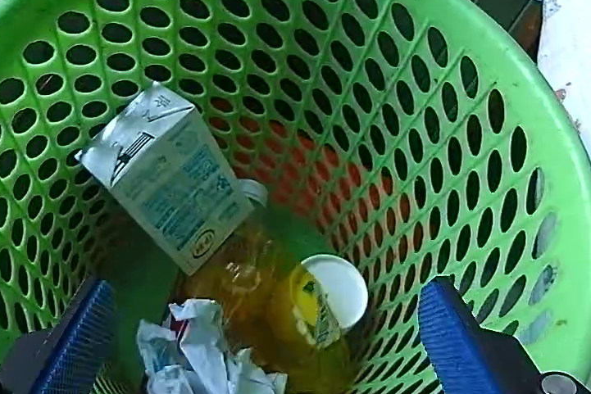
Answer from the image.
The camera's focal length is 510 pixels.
the milk carton, width
A) 1.5 inches
B) 2.5 inches
B) 2.5 inches
Work out how far the milk carton located at column 170, row 197 is from the yellow bottle located at column 297, row 320.
A) 4.1 inches
B) 2.9 inches
A) 4.1 inches
Please tell me the depth of the crumpled foil wrapper as seen from the camera.
A) 19.7 inches
B) 43.0 inches
C) 4.1 inches
D) 9.0 inches
D) 9.0 inches
Looking at this photo, is the yellow bottle or the green basket farther from where the picture was taken?
A) the yellow bottle
B) the green basket
A) the yellow bottle
